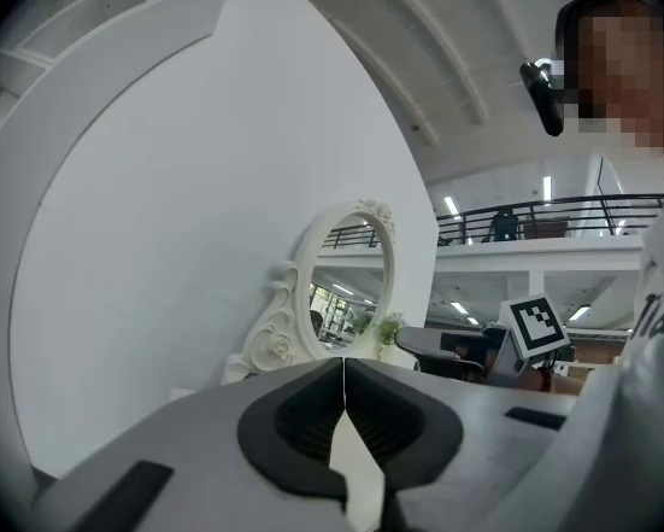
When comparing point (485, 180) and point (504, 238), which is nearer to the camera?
point (504, 238)

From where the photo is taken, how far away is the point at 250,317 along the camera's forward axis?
51.9 centimetres

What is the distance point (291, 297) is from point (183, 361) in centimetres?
36.2

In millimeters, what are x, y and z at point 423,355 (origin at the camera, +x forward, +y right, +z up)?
(170, 98, -96)

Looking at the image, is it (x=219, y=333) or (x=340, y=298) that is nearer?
(x=219, y=333)

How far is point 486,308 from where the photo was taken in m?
4.177

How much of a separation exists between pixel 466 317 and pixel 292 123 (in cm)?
689.4

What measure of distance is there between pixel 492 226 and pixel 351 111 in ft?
12.570

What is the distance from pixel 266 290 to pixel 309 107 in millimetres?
762

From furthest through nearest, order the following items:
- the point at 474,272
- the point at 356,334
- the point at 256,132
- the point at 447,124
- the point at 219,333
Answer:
the point at 447,124, the point at 474,272, the point at 356,334, the point at 256,132, the point at 219,333

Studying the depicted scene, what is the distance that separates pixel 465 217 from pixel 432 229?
2.976 m

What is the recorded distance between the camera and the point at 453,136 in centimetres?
361.3

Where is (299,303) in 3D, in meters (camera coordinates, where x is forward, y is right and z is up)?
(0.526, -0.096, -0.110)

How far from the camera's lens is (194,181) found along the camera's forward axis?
428 millimetres

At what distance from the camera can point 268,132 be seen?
54.6 centimetres

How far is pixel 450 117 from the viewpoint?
10.889ft

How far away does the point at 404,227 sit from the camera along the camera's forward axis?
1026mm

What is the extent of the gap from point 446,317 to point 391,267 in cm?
647.4

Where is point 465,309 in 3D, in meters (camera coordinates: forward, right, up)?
(4.779, 4.152, -1.346)

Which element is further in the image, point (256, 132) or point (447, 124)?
point (447, 124)

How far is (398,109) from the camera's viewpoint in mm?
3668

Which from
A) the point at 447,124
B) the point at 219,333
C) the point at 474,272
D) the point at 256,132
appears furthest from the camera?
the point at 447,124

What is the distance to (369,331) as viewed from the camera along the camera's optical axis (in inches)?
31.01
